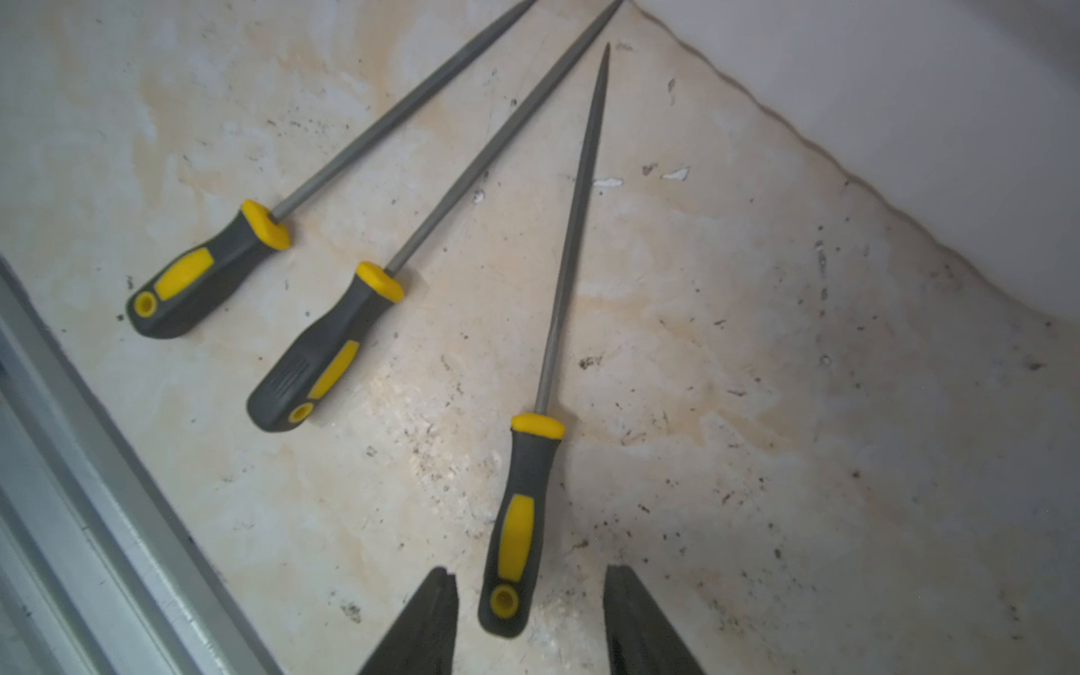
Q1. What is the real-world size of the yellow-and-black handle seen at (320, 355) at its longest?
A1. 5.9 cm.

